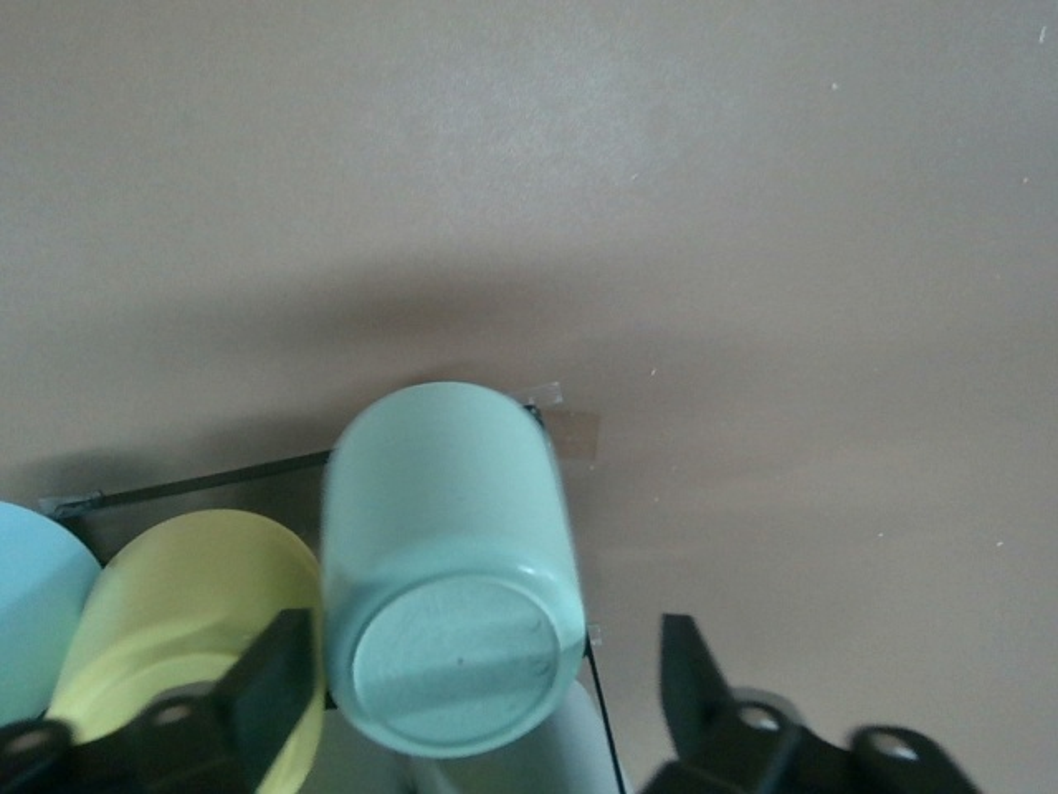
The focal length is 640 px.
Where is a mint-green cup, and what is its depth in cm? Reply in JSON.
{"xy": [450, 571], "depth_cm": 14.0}
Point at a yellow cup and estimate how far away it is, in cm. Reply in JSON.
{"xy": [190, 621], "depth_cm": 15.2}
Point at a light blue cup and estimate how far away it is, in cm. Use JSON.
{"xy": [37, 604], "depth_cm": 17.9}
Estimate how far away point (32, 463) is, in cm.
27.5
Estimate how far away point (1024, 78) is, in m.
0.267
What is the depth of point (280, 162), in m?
0.250
